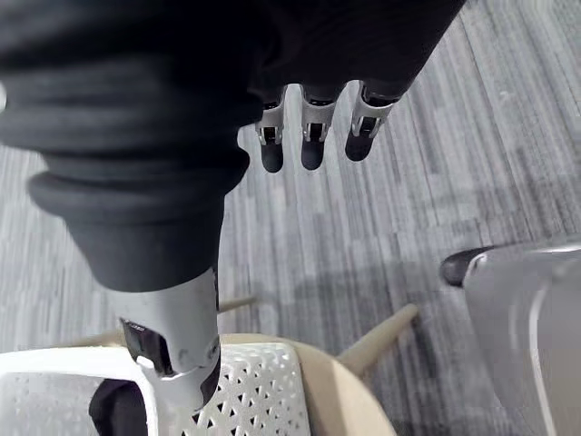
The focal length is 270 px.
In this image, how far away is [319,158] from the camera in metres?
0.18

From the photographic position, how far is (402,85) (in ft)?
0.31

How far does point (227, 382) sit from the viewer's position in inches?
7.81

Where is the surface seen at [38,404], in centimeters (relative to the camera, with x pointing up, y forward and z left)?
(-17.8, 26.6, 24.7)

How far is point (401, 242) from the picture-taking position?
0.57 metres

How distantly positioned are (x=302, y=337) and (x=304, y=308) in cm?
6.7

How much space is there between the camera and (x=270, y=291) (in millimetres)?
713

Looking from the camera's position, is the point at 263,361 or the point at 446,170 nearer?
the point at 263,361

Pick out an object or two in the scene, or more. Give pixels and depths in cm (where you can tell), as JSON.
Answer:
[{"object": "tan chair", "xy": [341, 390], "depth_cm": 25.5}, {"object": "black garment", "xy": [114, 409]}, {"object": "white laundry basket", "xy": [260, 390], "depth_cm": 21.3}, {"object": "grey striped floor", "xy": [380, 228], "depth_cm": 60.0}]

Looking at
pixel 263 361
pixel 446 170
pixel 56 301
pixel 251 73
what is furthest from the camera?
pixel 56 301

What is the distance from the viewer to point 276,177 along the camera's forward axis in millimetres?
767

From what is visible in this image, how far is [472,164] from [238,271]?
0.61 meters

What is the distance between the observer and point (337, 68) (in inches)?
2.81

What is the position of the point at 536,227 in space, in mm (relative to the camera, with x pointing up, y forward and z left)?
(1, 478, -447)

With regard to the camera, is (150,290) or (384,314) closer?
(150,290)

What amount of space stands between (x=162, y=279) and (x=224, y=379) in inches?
6.71

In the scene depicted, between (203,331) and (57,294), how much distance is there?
5.612 ft

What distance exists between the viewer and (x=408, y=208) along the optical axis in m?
0.58
